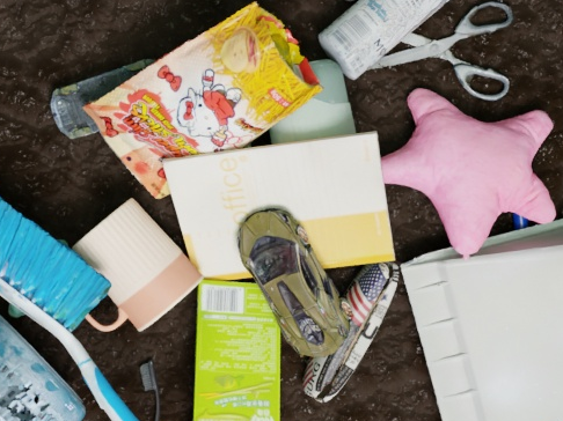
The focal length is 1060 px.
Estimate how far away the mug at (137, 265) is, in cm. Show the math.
Edges: (85, 319), (177, 245)
Real span ~ 11.6 cm
Span in pixels = sqrt((177 - 85)**2 + (319 - 245)**2) = 118 px
Distance = focal length * real span / span in pixels = 1060 * 11.6 / 118 = 104.2 cm
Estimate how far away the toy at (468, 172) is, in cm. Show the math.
Edges: (384, 181), (542, 182)
Real span ~ 16.0 cm
Span in pixels = sqrt((542 - 384)**2 + (182 - 181)**2) = 158 px
Distance = focal length * real span / span in pixels = 1060 * 16.0 / 158 = 107.3 cm
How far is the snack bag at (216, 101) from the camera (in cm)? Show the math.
Edges: (117, 156), (298, 41)
Real span ~ 20.2 cm
Span in pixels = sqrt((298 - 117)**2 + (156 - 41)**2) = 214 px
Distance = focal length * real span / span in pixels = 1060 * 20.2 / 214 = 100.1 cm
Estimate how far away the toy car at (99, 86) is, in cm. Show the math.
Edges: (50, 96), (153, 61)
Real span ~ 10.7 cm
Span in pixels = sqrt((153 - 50)**2 + (96 - 61)**2) = 109 px
Distance = focal length * real span / span in pixels = 1060 * 10.7 / 109 = 104.1 cm
